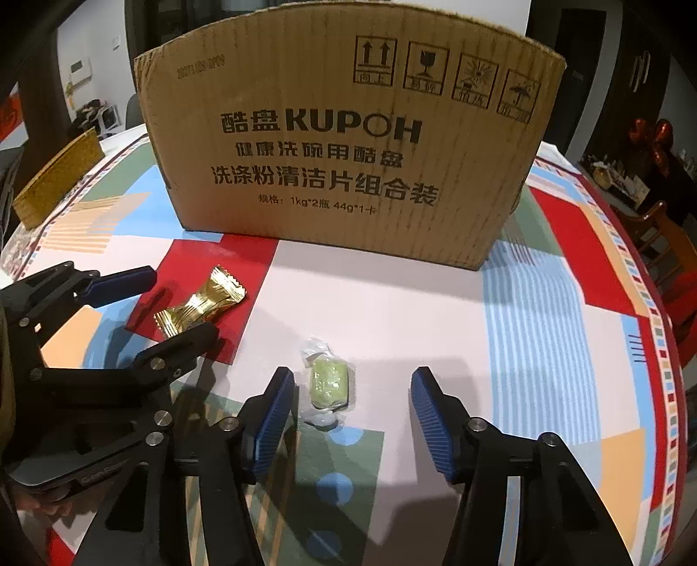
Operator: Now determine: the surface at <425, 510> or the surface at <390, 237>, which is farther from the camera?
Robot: The surface at <390, 237>
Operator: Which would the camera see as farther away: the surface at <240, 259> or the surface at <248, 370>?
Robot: The surface at <240, 259>
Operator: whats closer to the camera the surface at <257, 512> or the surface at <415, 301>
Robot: The surface at <257, 512>
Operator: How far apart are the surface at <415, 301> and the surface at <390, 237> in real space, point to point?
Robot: 4.3 cm
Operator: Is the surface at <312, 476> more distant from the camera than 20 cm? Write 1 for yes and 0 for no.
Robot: 0
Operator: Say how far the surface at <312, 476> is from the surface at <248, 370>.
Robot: 6.4 cm
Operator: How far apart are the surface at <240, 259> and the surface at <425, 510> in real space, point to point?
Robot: 18.8 cm
